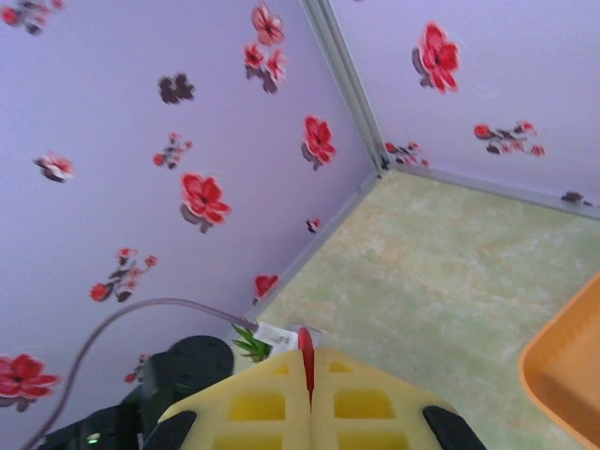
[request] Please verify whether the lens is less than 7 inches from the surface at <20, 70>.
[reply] No.
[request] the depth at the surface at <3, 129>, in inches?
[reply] It's roughly 18.2 inches from the lens.
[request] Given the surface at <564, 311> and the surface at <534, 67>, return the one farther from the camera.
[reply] The surface at <534, 67> is the more distant one.
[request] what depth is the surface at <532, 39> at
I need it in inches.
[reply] Somewhere near 18.4 inches.
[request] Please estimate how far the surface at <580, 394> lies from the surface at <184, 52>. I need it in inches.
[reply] It comes to 27.5 inches.
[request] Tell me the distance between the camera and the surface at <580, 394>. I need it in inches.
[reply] 16.3 inches.
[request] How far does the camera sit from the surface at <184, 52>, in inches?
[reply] It's about 22.2 inches away.
